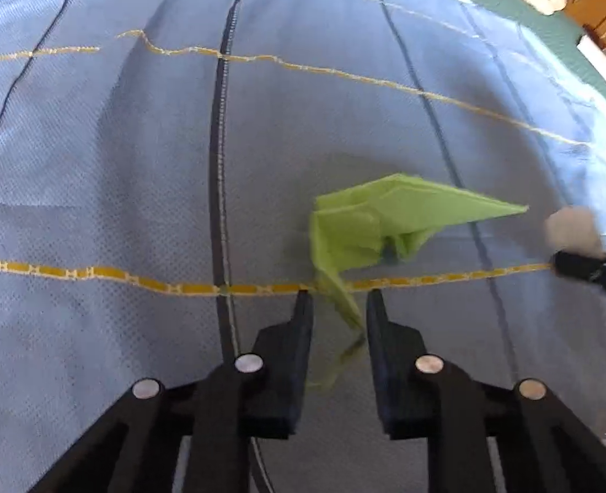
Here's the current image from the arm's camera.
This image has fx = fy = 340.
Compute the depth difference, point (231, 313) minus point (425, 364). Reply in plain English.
Depth difference is 0.071 m.
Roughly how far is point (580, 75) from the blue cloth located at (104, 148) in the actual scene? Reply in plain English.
The distance is about 0.902 m.
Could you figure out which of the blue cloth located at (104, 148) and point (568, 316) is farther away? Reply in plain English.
Point (568, 316) is farther.
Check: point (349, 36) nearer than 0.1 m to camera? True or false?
false
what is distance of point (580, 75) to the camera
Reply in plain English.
Estimated at 0.516 m.
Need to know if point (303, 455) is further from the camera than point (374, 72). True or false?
false
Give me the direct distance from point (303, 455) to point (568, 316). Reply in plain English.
That's roughly 0.227 m.
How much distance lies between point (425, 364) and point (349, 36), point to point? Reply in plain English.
It comes to 0.276 m.
